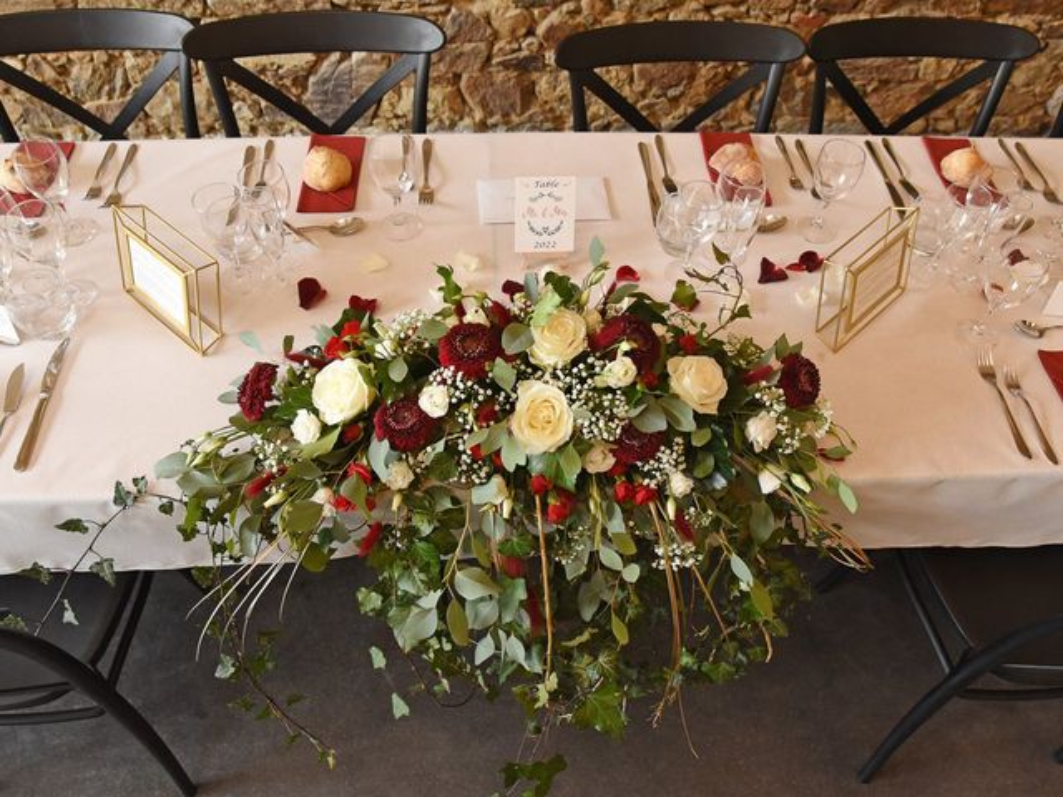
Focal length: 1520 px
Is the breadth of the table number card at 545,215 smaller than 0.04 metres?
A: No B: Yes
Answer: A
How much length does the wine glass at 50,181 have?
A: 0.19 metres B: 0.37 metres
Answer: A
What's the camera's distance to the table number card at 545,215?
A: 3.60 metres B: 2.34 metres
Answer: B
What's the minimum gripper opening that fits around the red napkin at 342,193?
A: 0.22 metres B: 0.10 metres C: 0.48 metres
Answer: B
